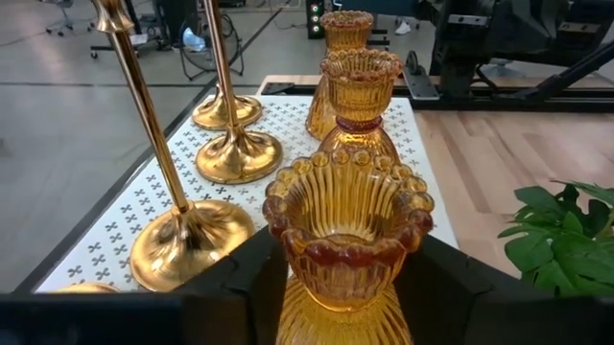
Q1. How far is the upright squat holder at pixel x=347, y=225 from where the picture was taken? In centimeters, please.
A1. 10.4 centimeters

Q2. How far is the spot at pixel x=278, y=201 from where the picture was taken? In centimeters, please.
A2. 8.6 centimeters

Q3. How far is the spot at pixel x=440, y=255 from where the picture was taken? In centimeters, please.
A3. 7.5 centimeters

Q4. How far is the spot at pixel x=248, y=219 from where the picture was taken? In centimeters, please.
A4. 18.5 centimeters

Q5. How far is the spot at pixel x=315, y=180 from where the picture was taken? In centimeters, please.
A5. 9.7 centimeters

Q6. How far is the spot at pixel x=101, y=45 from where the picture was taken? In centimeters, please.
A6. 386.3 centimeters

